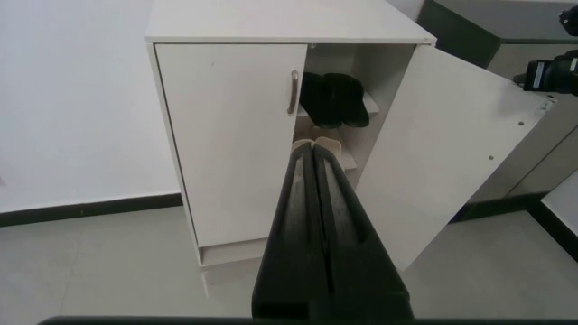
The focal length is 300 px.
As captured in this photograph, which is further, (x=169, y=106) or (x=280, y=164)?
(x=280, y=164)

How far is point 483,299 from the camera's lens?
845 mm

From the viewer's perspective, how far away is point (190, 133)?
45.1 cm

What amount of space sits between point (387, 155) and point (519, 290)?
0.69m

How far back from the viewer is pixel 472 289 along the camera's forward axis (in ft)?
2.82

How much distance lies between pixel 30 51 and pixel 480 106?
75.9cm

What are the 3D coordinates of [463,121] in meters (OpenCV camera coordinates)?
(0.272, -0.068, 0.456)

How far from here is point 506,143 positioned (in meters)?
0.42

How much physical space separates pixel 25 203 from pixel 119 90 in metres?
0.46

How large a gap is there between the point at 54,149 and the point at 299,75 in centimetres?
62.0

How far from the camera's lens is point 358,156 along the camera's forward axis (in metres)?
0.71

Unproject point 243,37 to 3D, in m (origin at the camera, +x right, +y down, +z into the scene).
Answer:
(-0.054, -0.158, 0.367)

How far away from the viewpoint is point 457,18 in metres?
0.56

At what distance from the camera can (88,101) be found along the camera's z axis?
62.2cm

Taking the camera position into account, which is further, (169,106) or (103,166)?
(103,166)

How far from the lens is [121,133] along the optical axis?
69.6 cm

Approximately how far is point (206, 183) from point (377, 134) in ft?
1.17

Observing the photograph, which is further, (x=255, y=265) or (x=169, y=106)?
(x=255, y=265)

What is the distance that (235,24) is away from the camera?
1.268 ft

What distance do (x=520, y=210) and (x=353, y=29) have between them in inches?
41.65

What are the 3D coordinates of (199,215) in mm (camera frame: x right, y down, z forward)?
(-181, 102, 610)

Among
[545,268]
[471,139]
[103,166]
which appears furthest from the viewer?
[545,268]

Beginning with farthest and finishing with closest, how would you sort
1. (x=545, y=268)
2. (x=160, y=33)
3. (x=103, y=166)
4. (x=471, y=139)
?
(x=545, y=268) → (x=103, y=166) → (x=471, y=139) → (x=160, y=33)
